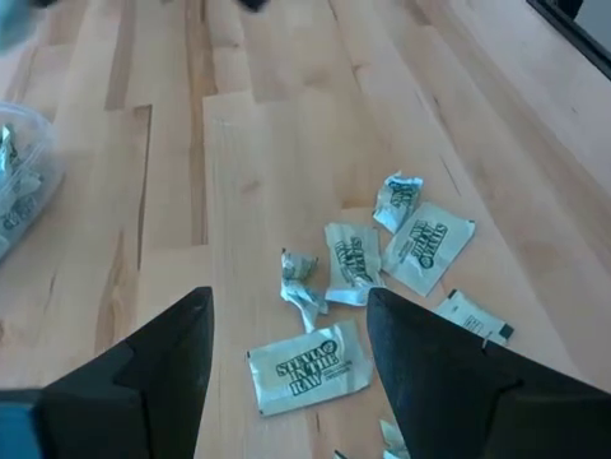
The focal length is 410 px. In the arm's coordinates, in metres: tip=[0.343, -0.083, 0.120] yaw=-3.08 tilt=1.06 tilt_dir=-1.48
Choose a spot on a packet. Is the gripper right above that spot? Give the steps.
Packet: at (311, 369)
Spot straight below the gripper: (291, 428)
Gap right in the picture ~ 0.012 m
Gap up in the picture ~ 0.025 m
Picture right, in the arm's axes = (cos(yaw), sin(yaw)) = (cos(-3.08), sin(-3.08)) = (-0.998, -0.062)
Picture up, in the arm's axes = (-sin(yaw), cos(yaw)) = (0.062, -0.998)
Move = gap right * picture right + gap up * picture up = 0.012 * (-0.998, -0.062) + 0.025 * (0.062, -0.998) = (-0.010, -0.026) m
New position = tip + move = (0.343, -0.083) + (-0.010, -0.026) = (0.333, -0.109) m
Distance to move = sqrt((-0.010)**2 + (-0.026)**2) = 0.028 m
Lined up (within 0.02 m)? 0.028 >= 0.02, so no
